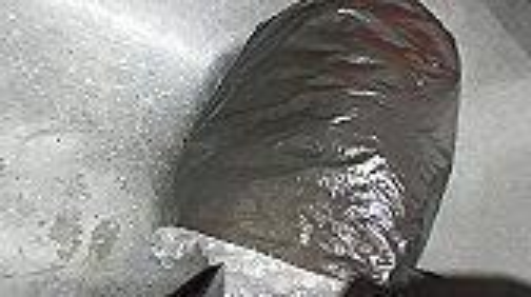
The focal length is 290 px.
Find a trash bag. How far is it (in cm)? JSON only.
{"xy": [314, 169], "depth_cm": 19.6}
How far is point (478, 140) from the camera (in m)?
0.738
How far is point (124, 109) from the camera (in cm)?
32.9
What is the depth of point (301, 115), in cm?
21.9
